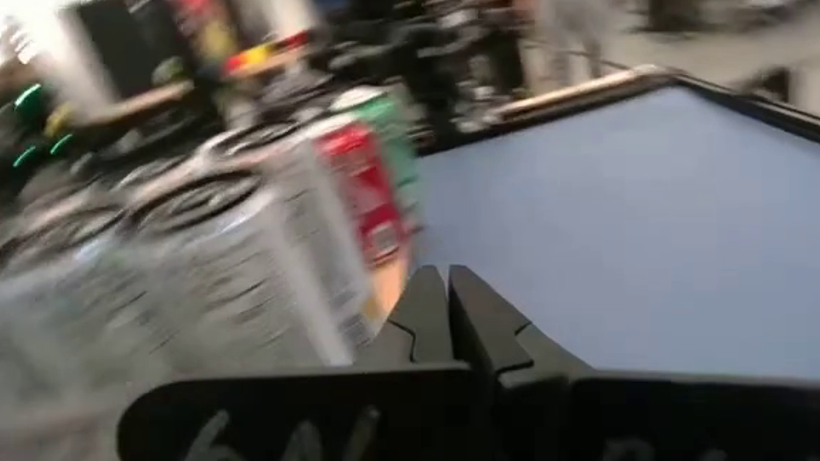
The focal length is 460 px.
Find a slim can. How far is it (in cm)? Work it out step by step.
Location: (217, 257)
Edges: (171, 317), (303, 256)
Size in the image = sqrt((303 - 171)^2 + (317 - 256)^2) = 145 px
Physical size ≈ 5.2 cm
Depth = focal length * physical size / size in the image = 460 * 5.2 / 145 = 16.5 cm
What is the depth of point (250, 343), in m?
0.168
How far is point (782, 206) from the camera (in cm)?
37.8
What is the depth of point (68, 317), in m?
0.168
